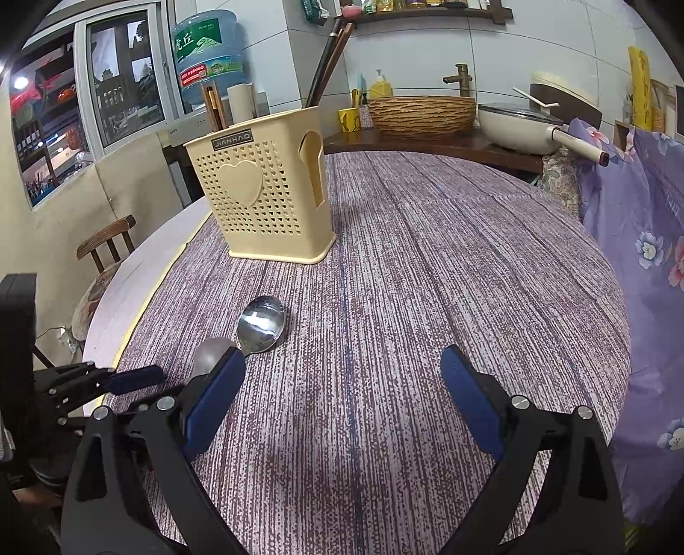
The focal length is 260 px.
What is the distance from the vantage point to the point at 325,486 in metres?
0.112

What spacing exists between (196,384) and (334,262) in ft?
0.680

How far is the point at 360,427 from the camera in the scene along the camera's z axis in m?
0.140

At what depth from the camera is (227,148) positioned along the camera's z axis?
0.212 m

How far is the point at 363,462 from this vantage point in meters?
0.122

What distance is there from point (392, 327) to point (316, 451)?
108 mm

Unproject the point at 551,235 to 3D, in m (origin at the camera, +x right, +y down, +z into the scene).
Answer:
(0.269, -0.051, 0.259)

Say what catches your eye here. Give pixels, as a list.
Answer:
- cloth [650, 222]

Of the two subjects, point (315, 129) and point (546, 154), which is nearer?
point (315, 129)

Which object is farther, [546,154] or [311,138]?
[546,154]

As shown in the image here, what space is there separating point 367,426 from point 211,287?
0.225 metres

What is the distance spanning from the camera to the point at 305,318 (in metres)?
0.219

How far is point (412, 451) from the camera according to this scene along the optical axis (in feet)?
0.404

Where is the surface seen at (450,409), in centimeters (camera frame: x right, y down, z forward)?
(6.7, 8.3, 13.9)

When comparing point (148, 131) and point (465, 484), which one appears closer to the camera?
point (465, 484)

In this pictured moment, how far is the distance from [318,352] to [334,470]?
0.294ft

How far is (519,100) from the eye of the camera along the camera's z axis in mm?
723

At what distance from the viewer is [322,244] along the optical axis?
285 millimetres
